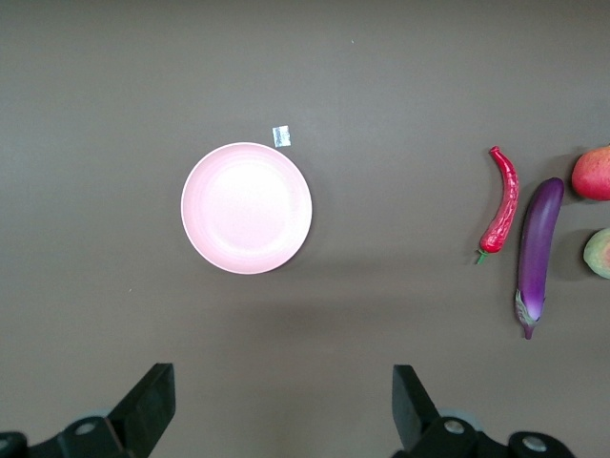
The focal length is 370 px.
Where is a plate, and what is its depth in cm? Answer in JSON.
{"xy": [246, 197], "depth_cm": 56.9}
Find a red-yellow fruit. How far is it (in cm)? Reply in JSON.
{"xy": [592, 169], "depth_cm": 51.8}
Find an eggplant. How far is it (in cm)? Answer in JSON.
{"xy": [545, 204], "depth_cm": 52.3}
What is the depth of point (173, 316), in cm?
60.4
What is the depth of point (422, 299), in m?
0.588
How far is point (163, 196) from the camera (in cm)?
57.9
